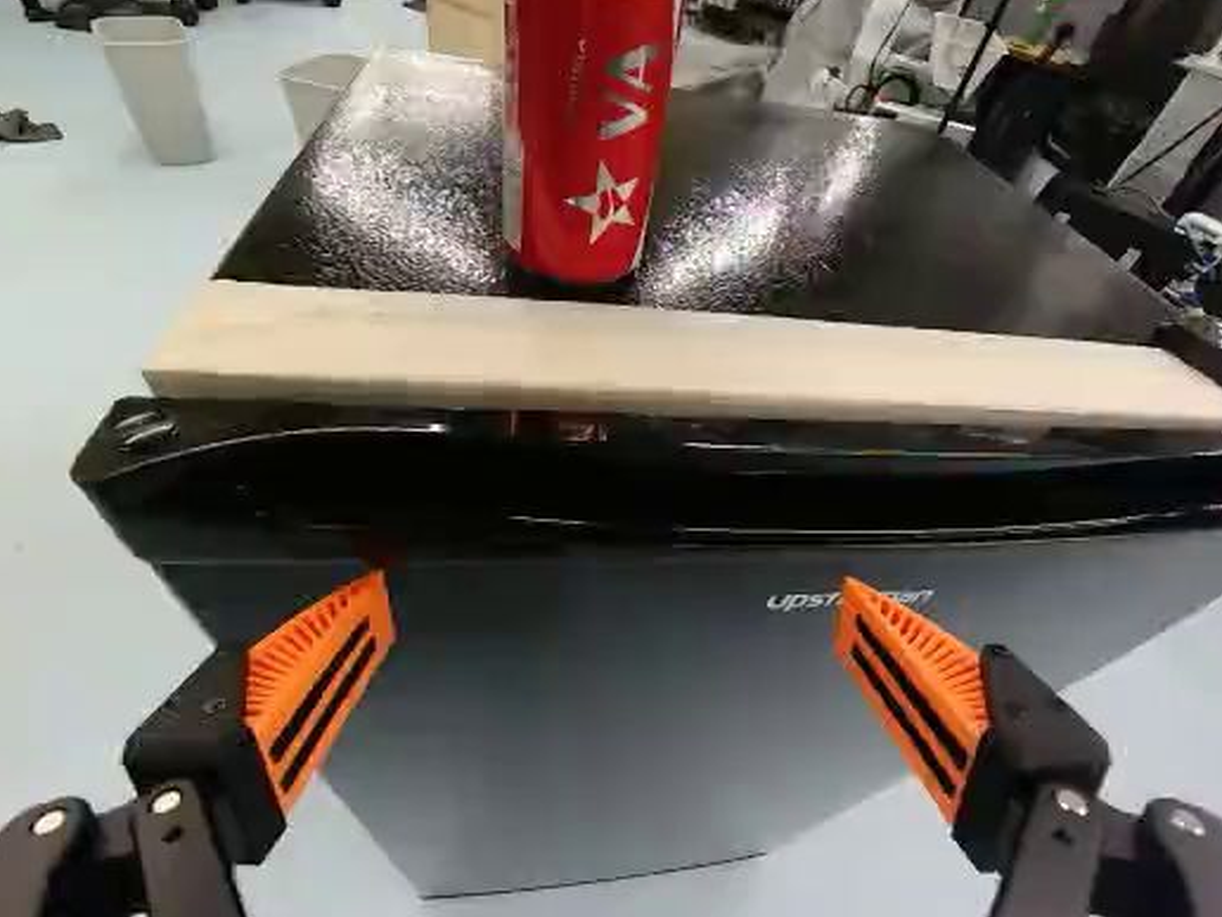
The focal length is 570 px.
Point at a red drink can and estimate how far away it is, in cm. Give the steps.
Location: (593, 100)
Endpoints: (510, 100), (666, 100)
Size in the image = 666 - 510 = 156 px
Physical size ≈ 5.4 cm
Distance = focal length * physical size / size in the image = 570 * 5.4 / 156 = 19.7 cm
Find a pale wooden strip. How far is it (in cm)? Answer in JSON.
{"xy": [692, 361], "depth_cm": 20.8}
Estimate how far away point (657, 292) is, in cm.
24.1
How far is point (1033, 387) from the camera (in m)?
0.228
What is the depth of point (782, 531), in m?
0.197
